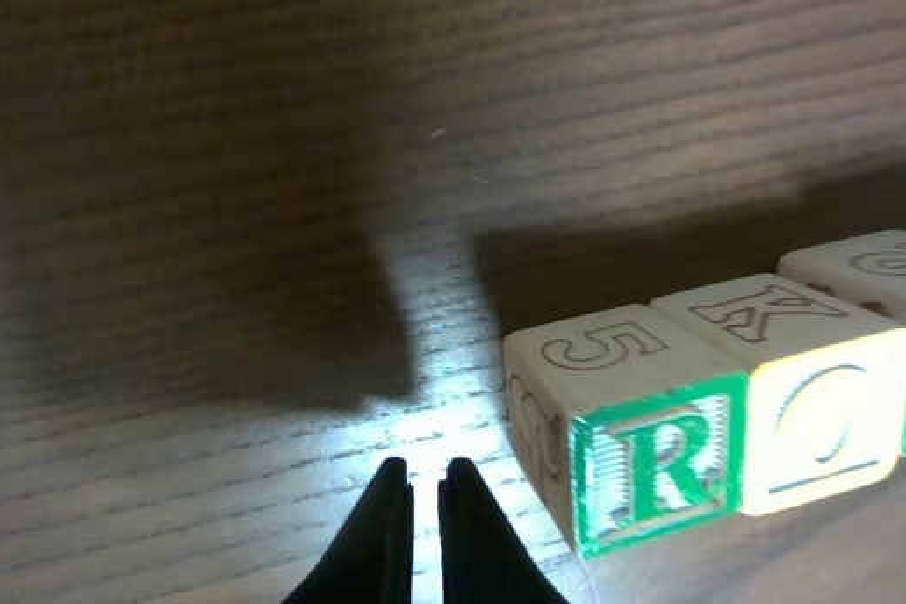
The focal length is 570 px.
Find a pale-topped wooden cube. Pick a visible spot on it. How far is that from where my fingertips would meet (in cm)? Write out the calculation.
Where the fingertips would meet: pixel (416, 490), depth ≈ 9.5 cm
Pale-topped wooden cube: pixel (826, 355), depth ≈ 8.8 cm
Forward = object depth - fingertip depth = 8.8 - 9.5 = -0.7 cm
Right of the fingertips ≈ 6.4 cm
Down from the fingertips ≈ -2.3 cm
Distance = sqrt(forward^2 + right^2 + down^2) = sqrt((-0.7)^2 + 6.4^2 + (-2.3)^2) = 6.8 cm
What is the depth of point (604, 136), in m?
0.101
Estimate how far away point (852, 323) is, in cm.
9.2
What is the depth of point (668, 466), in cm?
8.7
